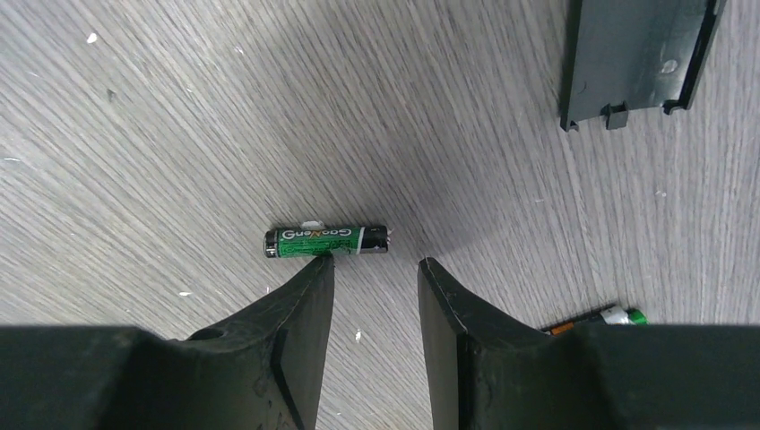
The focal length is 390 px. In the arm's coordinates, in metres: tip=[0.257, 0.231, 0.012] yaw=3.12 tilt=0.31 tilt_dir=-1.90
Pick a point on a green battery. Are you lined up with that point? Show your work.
Green battery: pixel (347, 241)
Going straight down, the gripper lands at: (373, 255)
Gap right in the image ~ -0.009 m
Gap up in the image ~ 0.011 m
Image right, in the arm's axes = (cos(yaw), sin(yaw)) = (cos(3.12), sin(3.12)) = (-1.000, 0.022)
Image up, in the arm's axes = (-sin(yaw), cos(yaw)) = (-0.022, -1.000)
Move = gap right * image right + gap up * image up = -0.009 * (-1.000, 0.022) + 0.011 * (-0.022, -1.000) = (0.009, -0.011) m
New position = tip + move = (0.257, 0.231) + (0.009, -0.011) = (0.266, 0.220) m
Distance to move = sqrt(0.009**2 + (-0.011)**2) = 0.014 m
Lined up (within 0.02 m)? 0.014 < 0.02, so yes
